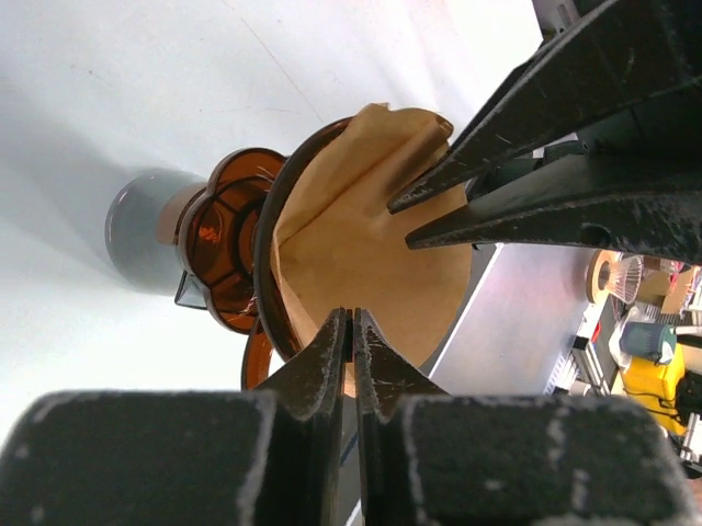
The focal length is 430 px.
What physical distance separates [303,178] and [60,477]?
121mm

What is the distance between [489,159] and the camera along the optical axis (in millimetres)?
138

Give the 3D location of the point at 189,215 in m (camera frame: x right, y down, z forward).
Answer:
(-0.076, -0.023, 0.196)

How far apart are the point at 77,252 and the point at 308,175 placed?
208mm

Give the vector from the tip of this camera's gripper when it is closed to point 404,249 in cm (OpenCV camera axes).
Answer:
(2.5, -2.6, 5.1)

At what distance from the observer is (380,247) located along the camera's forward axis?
0.664 feet

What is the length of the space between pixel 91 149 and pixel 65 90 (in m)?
0.036

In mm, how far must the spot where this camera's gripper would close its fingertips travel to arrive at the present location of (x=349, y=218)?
61

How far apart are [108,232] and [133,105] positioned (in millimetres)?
88

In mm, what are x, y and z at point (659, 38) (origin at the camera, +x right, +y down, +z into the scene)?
(61, -45, 85)

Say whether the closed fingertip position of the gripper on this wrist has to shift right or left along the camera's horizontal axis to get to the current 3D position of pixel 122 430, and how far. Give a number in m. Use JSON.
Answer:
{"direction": "left", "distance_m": 0.016}

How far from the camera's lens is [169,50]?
11.74 inches

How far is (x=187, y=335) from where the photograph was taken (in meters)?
0.330

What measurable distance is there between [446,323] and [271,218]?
0.325 ft

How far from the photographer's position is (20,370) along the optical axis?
10.26 inches

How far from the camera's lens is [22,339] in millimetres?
260

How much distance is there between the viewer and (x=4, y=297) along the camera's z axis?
0.252 m

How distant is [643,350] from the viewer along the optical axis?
377.4 cm

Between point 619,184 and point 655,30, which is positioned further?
point 619,184

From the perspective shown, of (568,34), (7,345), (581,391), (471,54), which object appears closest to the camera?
(568,34)

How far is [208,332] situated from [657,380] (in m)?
4.497

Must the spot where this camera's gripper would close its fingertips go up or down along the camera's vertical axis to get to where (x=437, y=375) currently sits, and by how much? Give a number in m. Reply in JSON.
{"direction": "down", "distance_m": 0.126}

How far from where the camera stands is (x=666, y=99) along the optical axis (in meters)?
0.109

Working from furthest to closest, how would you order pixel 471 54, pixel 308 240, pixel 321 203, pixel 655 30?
pixel 471 54 → pixel 308 240 → pixel 321 203 → pixel 655 30

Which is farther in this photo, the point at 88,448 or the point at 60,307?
the point at 60,307

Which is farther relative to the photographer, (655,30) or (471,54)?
(471,54)

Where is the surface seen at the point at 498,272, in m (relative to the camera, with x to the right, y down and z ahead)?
(0.215, 0.009, 0.639)
